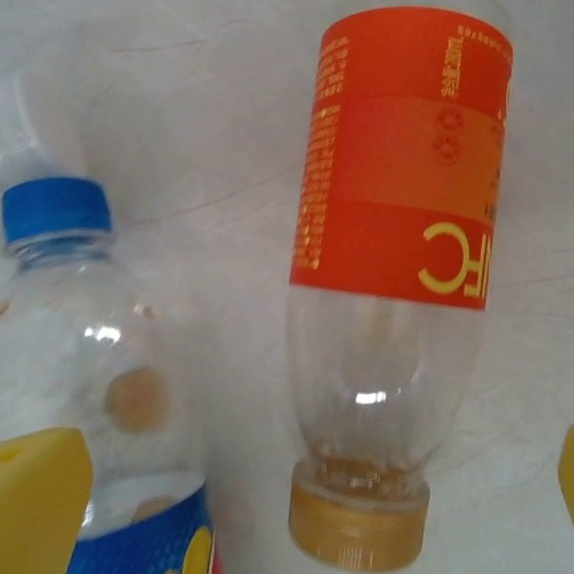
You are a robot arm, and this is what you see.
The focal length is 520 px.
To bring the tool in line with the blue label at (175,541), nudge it left.
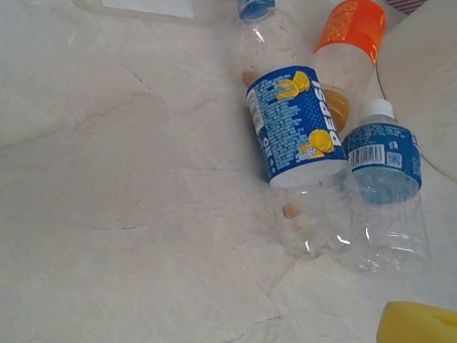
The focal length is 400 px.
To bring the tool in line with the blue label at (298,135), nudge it right.
